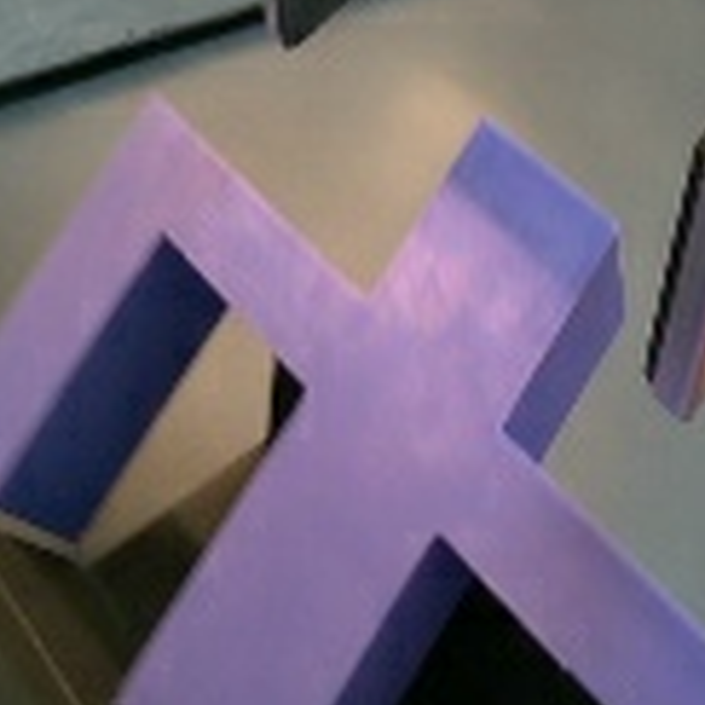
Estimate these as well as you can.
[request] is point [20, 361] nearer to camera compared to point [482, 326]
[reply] No
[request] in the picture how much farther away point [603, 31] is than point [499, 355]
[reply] 289 mm
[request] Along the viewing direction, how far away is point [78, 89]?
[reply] 327 mm
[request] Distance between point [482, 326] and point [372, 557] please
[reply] 34 mm
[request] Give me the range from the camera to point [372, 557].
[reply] 147 mm
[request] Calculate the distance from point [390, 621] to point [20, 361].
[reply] 86 mm
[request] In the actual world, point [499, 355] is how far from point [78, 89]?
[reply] 226 mm
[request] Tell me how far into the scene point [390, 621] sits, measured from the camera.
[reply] 147 mm
